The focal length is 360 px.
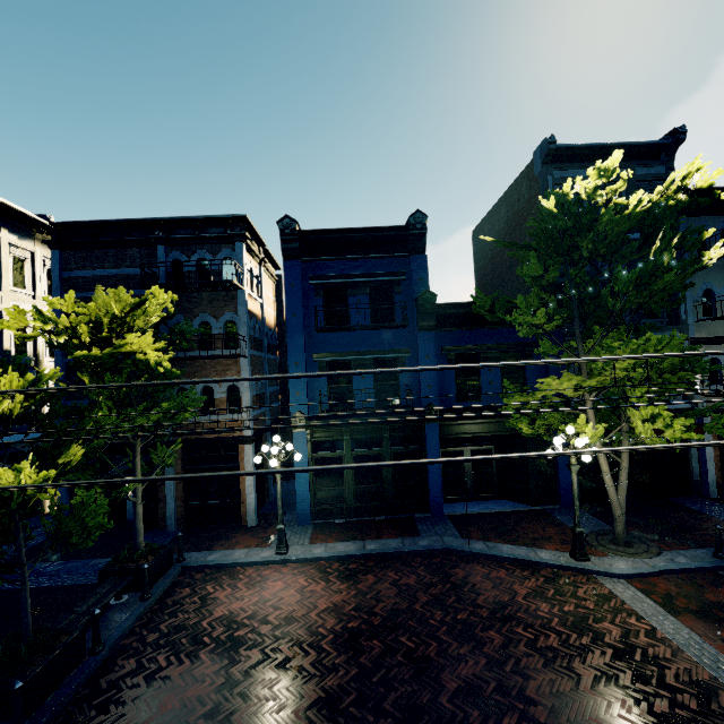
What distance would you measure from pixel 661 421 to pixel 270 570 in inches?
457

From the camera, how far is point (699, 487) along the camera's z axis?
1426cm

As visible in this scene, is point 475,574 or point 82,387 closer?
point 82,387

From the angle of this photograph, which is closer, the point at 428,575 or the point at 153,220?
the point at 428,575

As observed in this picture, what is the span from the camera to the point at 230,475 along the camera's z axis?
82.7 inches

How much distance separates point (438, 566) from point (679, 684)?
17.5 feet

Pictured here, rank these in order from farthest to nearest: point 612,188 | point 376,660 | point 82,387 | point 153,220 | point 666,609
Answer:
point 153,220 > point 612,188 > point 666,609 > point 376,660 > point 82,387

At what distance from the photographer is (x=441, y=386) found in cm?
1413

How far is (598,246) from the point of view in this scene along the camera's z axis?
1081 cm

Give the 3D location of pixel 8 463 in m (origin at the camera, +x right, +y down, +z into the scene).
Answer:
(-14.76, 4.23, 15.11)

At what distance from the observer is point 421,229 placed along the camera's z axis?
13539mm

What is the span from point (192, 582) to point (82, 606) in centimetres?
264

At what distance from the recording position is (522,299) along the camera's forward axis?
10.3m

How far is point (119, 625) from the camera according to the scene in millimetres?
8383

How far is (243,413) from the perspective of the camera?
1387 centimetres

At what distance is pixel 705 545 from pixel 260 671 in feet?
40.9

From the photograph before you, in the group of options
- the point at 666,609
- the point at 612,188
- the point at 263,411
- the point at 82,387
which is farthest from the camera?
the point at 263,411

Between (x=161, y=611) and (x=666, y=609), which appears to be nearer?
(x=666, y=609)

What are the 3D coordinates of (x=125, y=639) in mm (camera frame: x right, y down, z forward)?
(-5309, 6221, 8109)

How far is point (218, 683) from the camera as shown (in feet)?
22.2

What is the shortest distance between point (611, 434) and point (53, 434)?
46.2 ft

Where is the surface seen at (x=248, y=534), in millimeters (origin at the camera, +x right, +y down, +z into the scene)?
(-4088, 6203, 13016)

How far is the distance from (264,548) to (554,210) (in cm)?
1351
